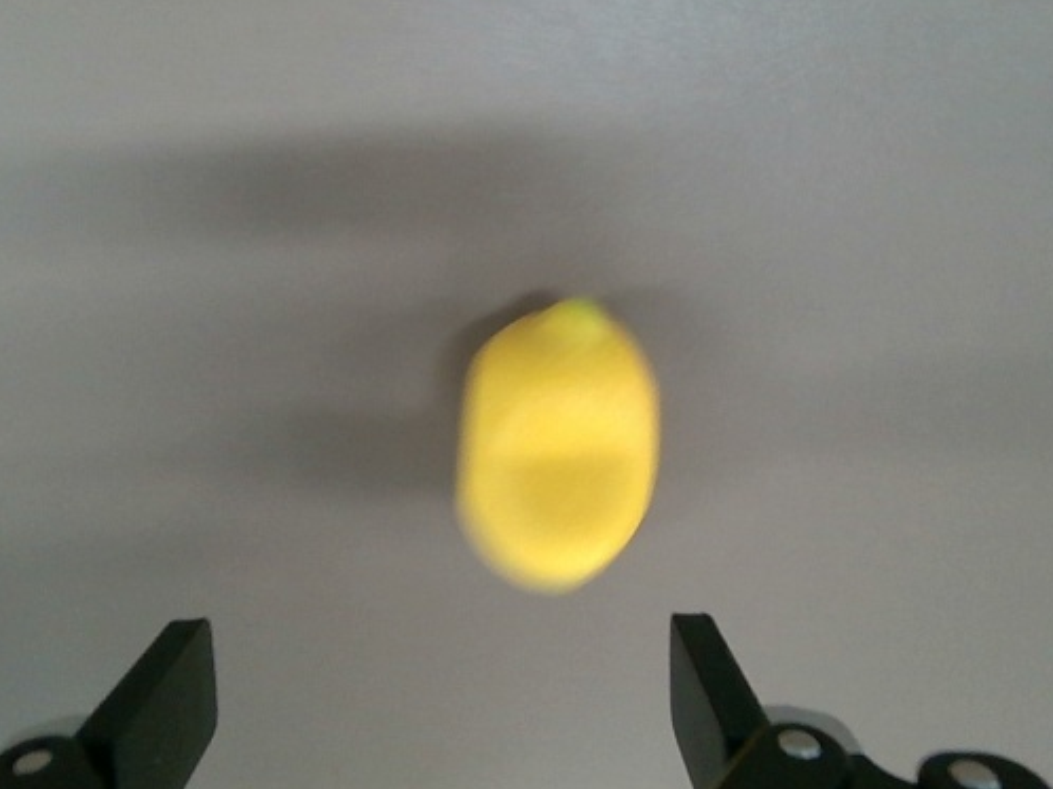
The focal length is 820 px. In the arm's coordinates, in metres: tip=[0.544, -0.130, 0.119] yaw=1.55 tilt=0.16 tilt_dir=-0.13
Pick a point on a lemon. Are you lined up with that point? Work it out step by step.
Lemon: at (557, 445)
Where the gripper would land: (461, 459)
Offset right in the image ≈ 0.027 m
Offset up in the image ≈ 0.009 m
Image right, in the arm's axes = (cos(yaw), sin(yaw)) = (cos(1.55), sin(1.55)) = (0.021, 1.000)
Image up, in the arm's axes = (-sin(yaw), cos(yaw)) = (-1.000, 0.021)
Move = offset right × image right + offset up × image up = 0.027 × (0.021, 1.000) + 0.009 × (-1.000, 0.021) = (-0.008, 0.027) m
Goal = tip + move = (0.544, -0.130) + (-0.008, 0.027) = (0.536, -0.103) m
Length of the move = √((-0.008)² + 0.027²) = 0.028 m
Lined up (within 0.02 m)? 0.028 ≥ 0.02, so no
